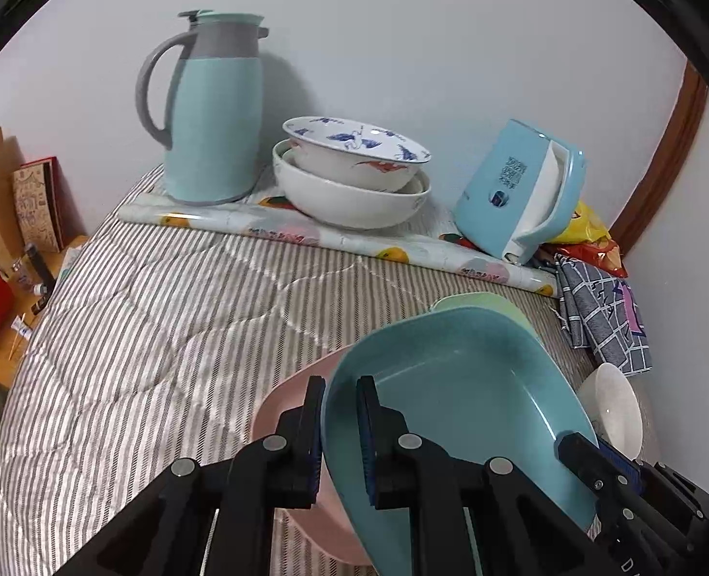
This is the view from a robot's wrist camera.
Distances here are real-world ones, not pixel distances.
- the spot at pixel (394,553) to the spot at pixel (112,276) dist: 13 inches
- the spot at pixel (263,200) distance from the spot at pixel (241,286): 6 inches
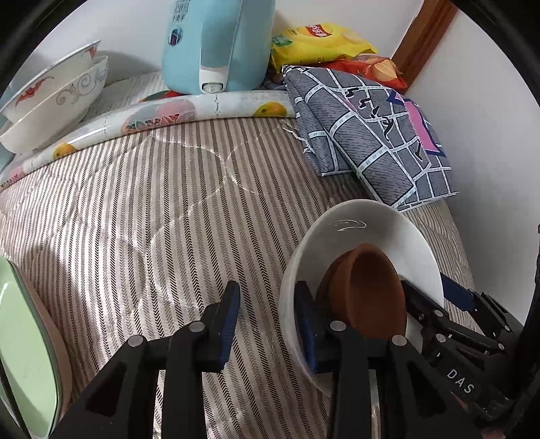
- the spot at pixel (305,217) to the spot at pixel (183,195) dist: 4 inches
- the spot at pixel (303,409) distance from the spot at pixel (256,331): 3 inches
